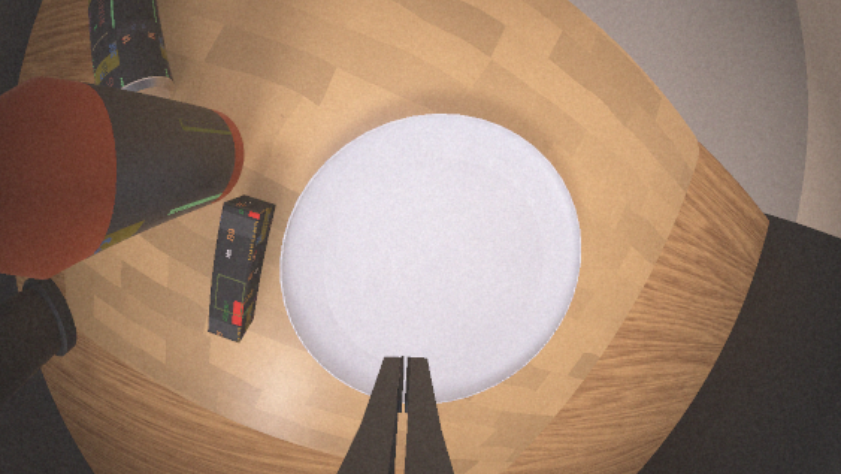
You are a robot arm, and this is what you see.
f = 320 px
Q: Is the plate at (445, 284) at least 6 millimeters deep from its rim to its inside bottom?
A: yes
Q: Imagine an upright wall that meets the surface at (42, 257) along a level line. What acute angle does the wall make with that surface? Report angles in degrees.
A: 26
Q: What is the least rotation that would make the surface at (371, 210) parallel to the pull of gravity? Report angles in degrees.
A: 90
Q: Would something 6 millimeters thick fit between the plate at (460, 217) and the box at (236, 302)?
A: yes
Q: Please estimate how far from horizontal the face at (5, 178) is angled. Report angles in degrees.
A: 64
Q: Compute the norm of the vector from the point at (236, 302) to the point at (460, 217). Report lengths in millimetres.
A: 152
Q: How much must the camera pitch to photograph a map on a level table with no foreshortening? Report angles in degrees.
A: 17
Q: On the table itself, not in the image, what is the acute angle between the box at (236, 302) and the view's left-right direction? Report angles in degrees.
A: 70
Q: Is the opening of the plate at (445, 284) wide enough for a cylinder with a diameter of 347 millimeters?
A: no
